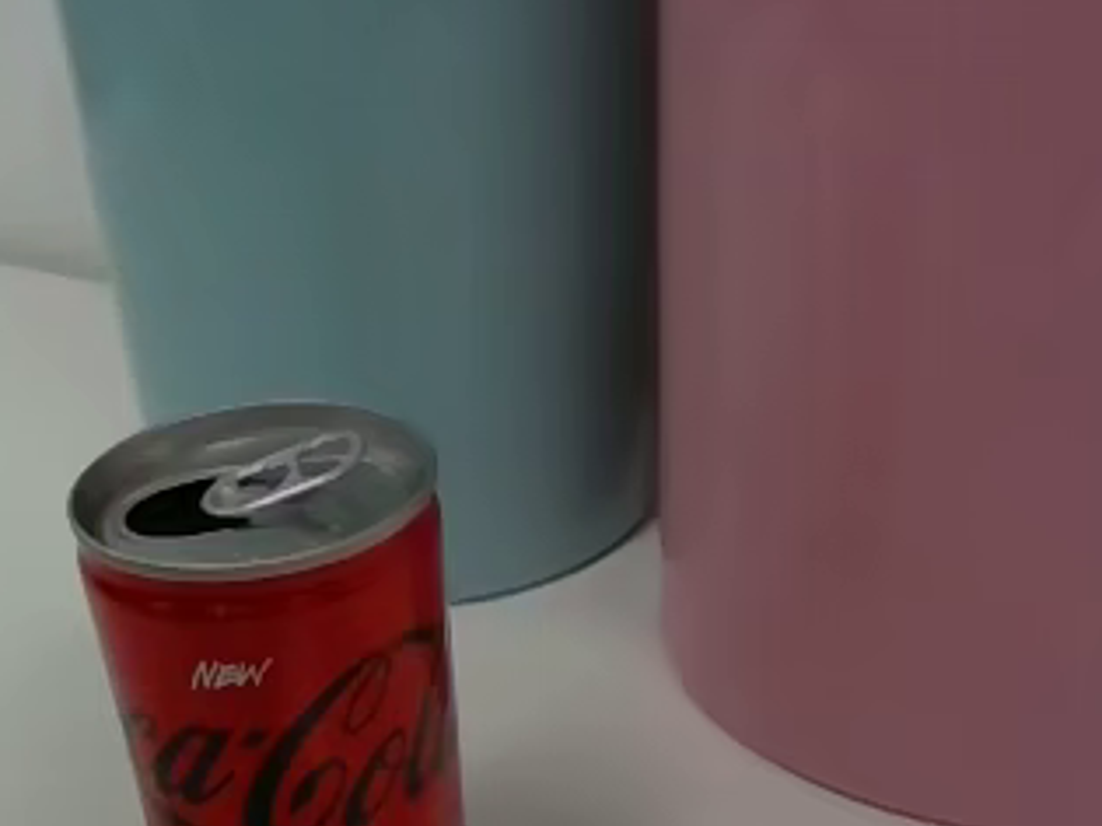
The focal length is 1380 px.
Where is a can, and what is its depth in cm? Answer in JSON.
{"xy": [278, 638], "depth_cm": 17.8}
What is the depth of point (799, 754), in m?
0.29
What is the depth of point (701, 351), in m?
0.27
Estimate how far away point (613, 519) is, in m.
0.37
